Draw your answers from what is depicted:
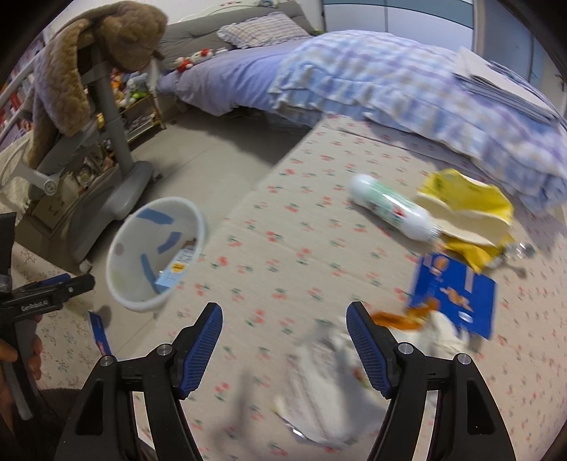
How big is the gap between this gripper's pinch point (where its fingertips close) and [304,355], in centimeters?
6.9

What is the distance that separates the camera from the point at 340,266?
0.214 meters

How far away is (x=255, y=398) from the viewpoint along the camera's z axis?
0.516 ft

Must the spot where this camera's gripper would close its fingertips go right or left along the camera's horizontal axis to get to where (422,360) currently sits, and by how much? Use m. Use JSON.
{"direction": "right", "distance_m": 0.051}

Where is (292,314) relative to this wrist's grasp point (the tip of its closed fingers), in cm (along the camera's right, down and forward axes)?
(0.5, 2.3, 6.6)

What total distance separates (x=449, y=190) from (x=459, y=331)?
6.43 inches

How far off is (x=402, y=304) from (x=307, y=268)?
0.333 ft

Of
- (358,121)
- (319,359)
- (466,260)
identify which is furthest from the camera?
(358,121)

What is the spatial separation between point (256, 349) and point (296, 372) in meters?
0.042

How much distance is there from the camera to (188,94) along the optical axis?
909 millimetres

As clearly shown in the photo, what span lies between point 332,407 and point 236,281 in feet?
0.496

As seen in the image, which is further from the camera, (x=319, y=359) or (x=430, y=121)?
(x=430, y=121)

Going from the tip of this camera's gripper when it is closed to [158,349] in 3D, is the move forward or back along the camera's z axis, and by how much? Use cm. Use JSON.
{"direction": "back", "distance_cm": 5.8}

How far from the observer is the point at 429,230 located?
0.618 feet

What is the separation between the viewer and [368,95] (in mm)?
297

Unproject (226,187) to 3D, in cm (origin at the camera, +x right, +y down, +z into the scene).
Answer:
(-21.8, -22.9, 76.6)

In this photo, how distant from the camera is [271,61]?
0.504 m

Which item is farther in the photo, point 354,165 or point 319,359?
point 354,165

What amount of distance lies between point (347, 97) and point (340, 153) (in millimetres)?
149

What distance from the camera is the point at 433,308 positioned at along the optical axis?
153 mm

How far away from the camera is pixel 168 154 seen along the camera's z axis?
1.011 meters

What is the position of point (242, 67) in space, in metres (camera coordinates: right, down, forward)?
(-0.155, -0.660, 0.575)

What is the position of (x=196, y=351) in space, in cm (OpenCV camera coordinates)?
(-3.6, 4.1, 7.7)

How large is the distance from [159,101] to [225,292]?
69.47 inches

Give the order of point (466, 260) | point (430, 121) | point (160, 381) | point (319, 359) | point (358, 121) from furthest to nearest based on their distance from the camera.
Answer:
point (358, 121)
point (430, 121)
point (466, 260)
point (319, 359)
point (160, 381)

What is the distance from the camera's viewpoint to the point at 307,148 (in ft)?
1.060

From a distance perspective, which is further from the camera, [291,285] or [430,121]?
[430,121]
